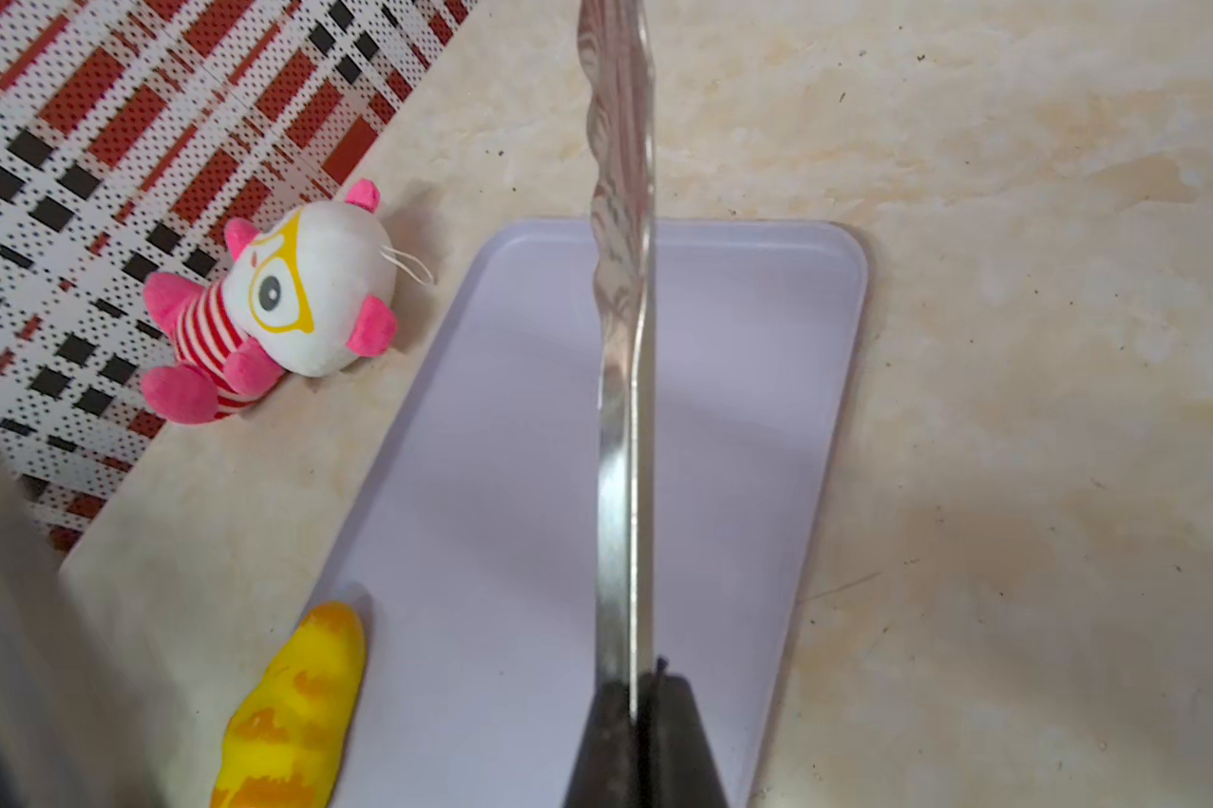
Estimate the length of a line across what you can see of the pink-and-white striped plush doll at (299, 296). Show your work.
Physical size ≈ 17.4 cm
Edge pixels: (169, 335), (395, 268)
Size in the image = √((395 - 169)² + (335 - 268)²) = 236 px
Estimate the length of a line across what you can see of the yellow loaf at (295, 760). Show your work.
Physical size ≈ 5.6 cm
Edge pixels: (223, 742), (337, 771)
Size in the image = √((337 - 223)² + (771 - 742)²) = 118 px
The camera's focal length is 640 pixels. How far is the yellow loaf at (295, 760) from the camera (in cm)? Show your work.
Depth = focal length · physical size / size in the image = 640 · 5.6 / 118 = 30.4 cm
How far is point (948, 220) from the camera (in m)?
0.323
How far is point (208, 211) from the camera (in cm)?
57.8
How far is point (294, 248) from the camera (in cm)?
41.6
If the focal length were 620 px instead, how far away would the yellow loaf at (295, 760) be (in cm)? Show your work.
Depth = focal length · physical size / size in the image = 620 · 5.6 / 118 = 29.4 cm
